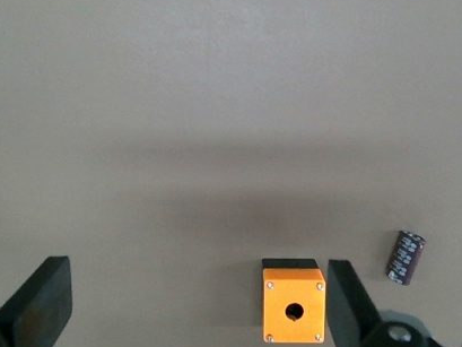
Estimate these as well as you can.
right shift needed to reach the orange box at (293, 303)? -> yep
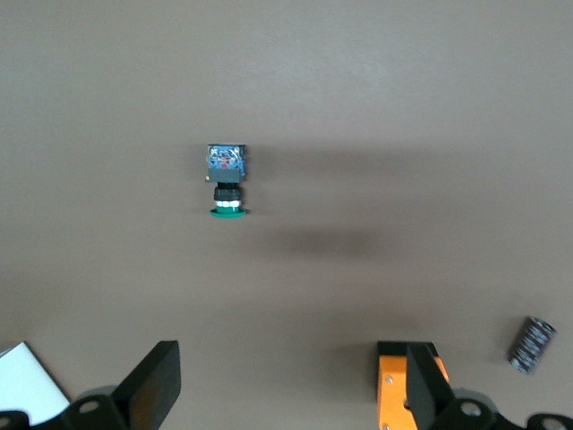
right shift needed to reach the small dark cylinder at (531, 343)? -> yep
